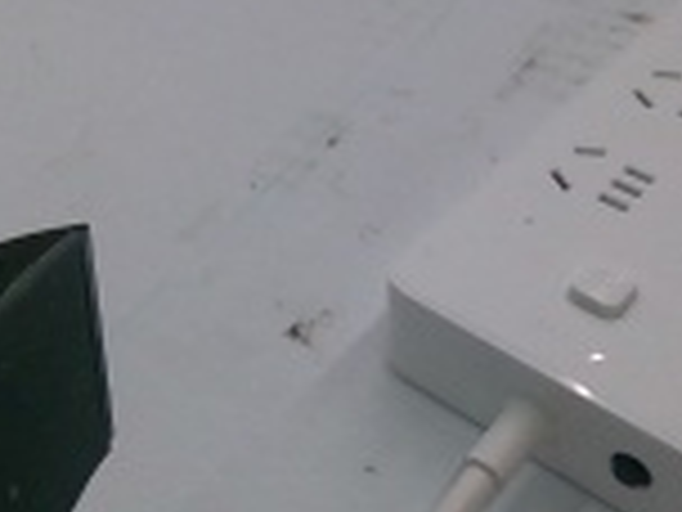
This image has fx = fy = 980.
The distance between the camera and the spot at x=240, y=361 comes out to 24 centimeters.
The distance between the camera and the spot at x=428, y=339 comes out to 21 centimeters.
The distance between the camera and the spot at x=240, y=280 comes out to 26 centimeters.
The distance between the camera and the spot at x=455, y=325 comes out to 20 centimeters.
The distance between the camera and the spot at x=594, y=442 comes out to 19 centimeters.
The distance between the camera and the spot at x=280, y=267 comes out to 26 centimeters.
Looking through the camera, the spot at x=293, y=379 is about 23 centimeters away.
